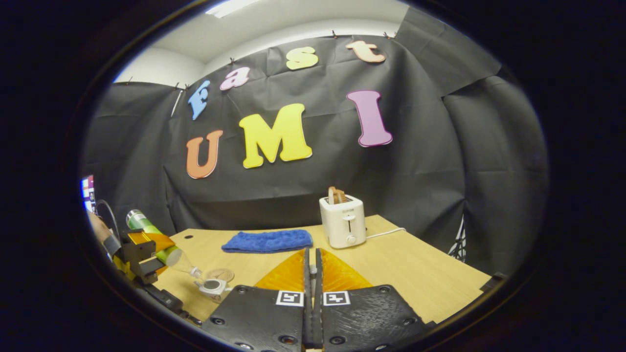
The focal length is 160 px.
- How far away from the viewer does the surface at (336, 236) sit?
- 44.6 centimeters
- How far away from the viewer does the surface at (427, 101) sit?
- 49.6 centimeters
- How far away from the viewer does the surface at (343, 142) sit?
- 64.1 centimeters
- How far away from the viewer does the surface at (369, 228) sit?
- 56.2 centimeters
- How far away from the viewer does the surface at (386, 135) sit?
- 58.9 centimeters
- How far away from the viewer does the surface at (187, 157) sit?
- 76.4 centimeters
